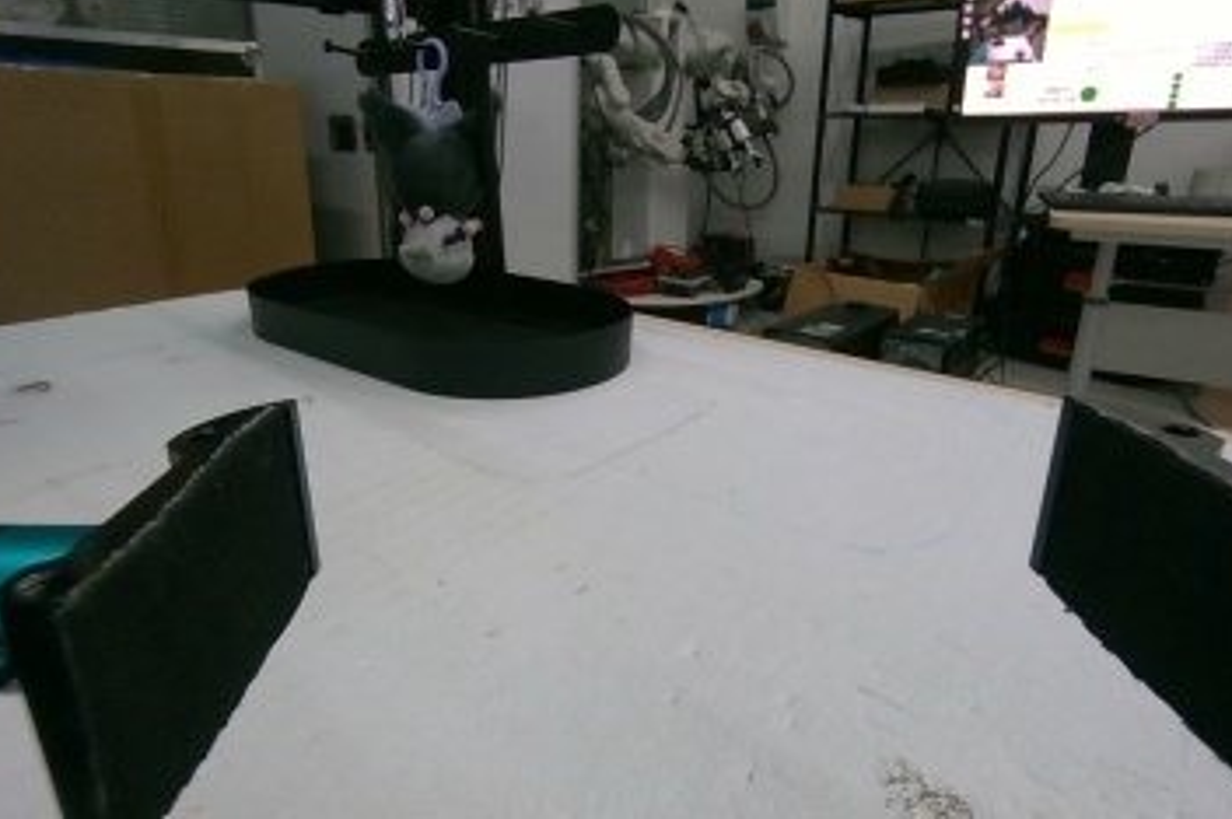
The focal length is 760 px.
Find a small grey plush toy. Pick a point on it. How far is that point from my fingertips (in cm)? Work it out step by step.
Where the fingertips would meet: pixel (651, 456), depth ≈ 11.2 cm
Small grey plush toy: pixel (425, 145), depth ≈ 48.7 cm
Ahead = object depth − fingertip depth = 48.7 − 11.2 = 37.5 cm
Right of the fingertips ≈ -11.5 cm
Down from the fingertips ≈ -17.2 cm
Distance = √(ahead² + right² + down²) = √(37.5² + (-11.5)² + (-17.2)²) = 42.8 cm
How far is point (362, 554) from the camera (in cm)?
25.4
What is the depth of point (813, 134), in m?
3.16
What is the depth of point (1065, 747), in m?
0.17
